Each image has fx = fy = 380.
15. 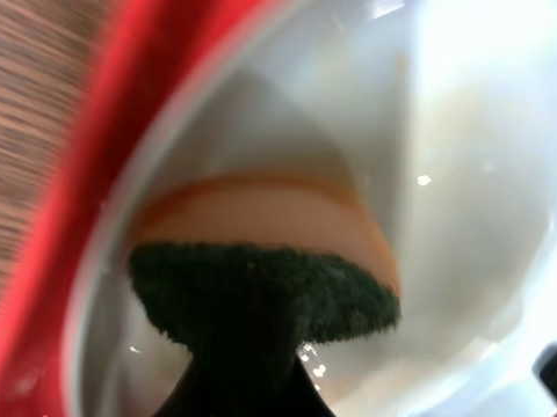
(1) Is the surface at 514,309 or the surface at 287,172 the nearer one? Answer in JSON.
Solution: {"estimate": "surface at 287,172"}
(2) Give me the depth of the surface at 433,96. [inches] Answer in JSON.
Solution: {"estimate_in": 3.7}
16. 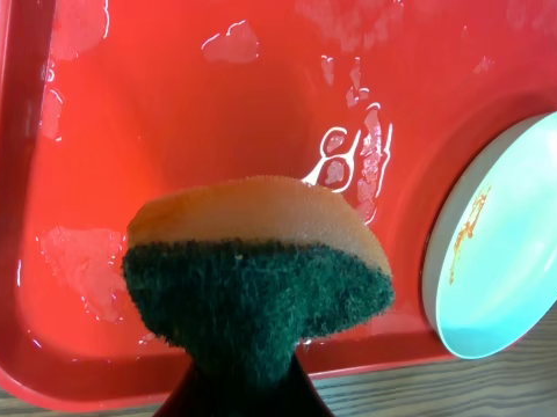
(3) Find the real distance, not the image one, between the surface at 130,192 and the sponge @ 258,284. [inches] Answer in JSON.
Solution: {"estimate_in": 3.8}
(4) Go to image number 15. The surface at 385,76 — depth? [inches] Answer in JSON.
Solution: {"estimate_in": 3.5}
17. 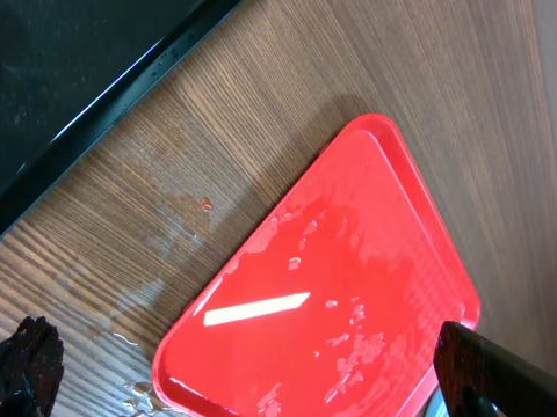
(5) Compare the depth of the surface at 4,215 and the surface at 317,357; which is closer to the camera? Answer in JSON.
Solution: {"estimate": "surface at 4,215"}
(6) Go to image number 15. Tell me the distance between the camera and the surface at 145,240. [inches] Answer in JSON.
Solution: {"estimate_in": 3.2}
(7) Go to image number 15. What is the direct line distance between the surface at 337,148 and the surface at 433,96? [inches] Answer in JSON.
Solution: {"estimate_in": 1.0}
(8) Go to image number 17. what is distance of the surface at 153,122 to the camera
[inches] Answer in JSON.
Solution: {"estimate_in": 9.3}
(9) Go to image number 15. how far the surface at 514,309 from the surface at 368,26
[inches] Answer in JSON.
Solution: {"estimate_in": 4.5}
